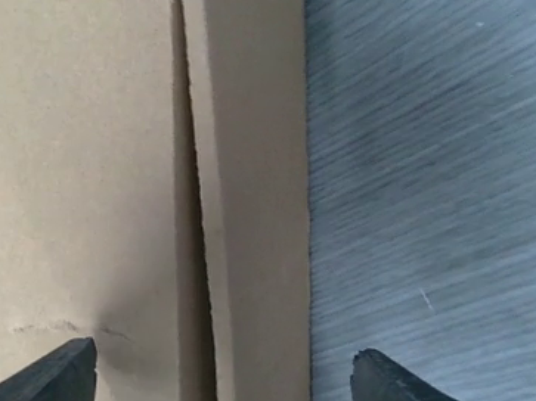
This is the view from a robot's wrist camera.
Moving straight along its axis, the tool tip reaches the level of the box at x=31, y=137 after 0.035 m.
Compared with the fingertips, the box sits off to the side by 0.046 m left.
